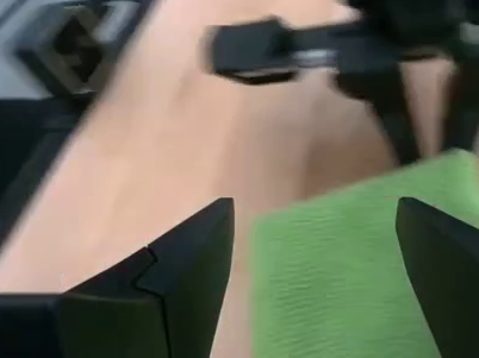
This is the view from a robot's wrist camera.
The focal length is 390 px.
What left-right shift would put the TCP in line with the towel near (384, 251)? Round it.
Roughly 0.02 m right for the towel near (384, 251).
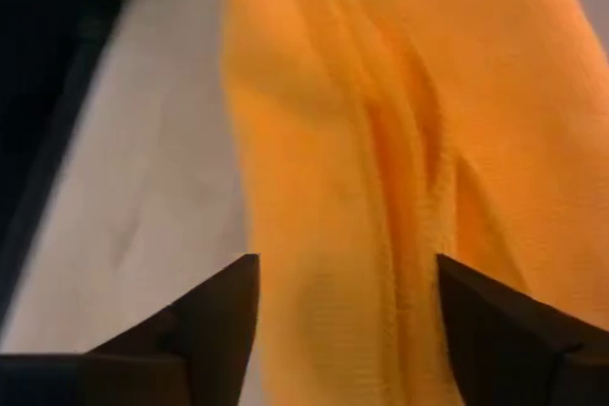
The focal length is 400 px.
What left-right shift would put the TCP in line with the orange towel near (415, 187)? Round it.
Roughly 0.02 m right for the orange towel.
